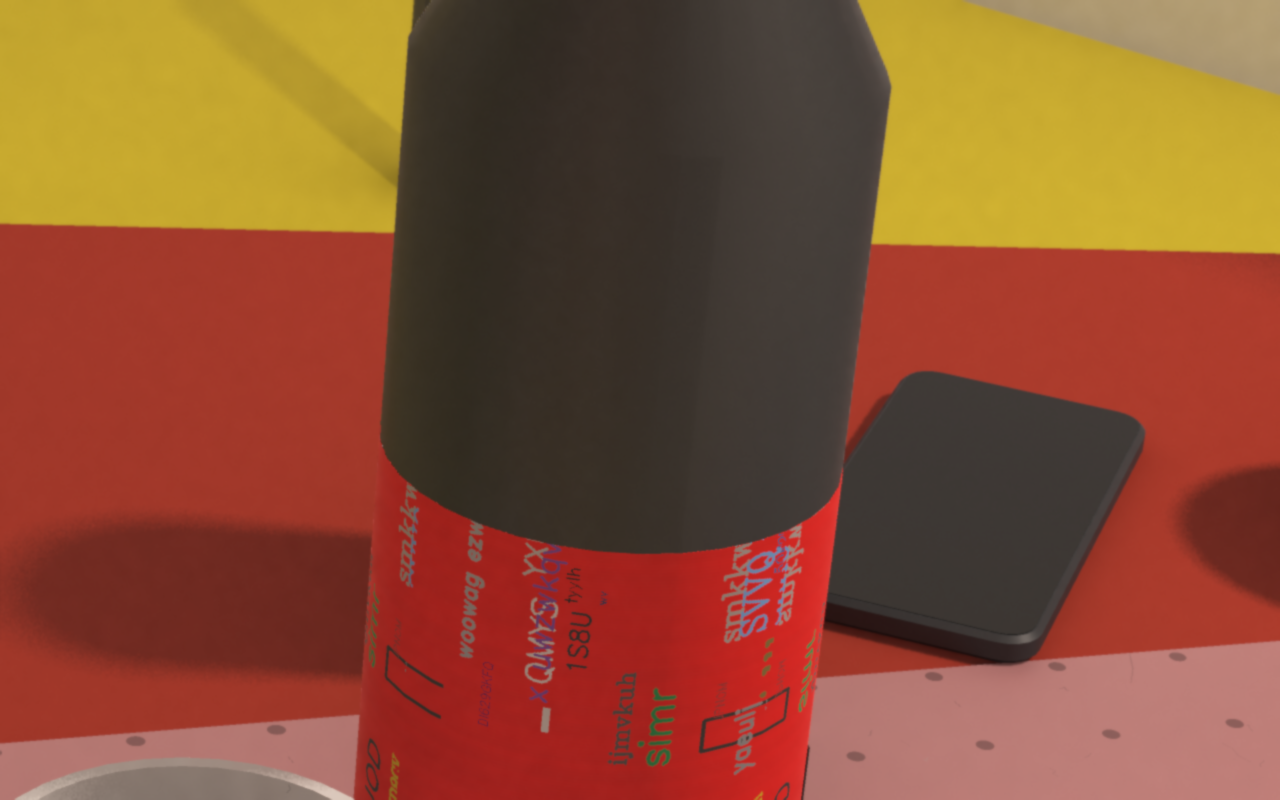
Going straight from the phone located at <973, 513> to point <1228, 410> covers 13 cm.
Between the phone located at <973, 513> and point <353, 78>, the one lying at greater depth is point <353, 78>.
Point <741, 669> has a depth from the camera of 73 cm.
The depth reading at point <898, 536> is 104 cm.
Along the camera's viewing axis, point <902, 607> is 101 cm out.
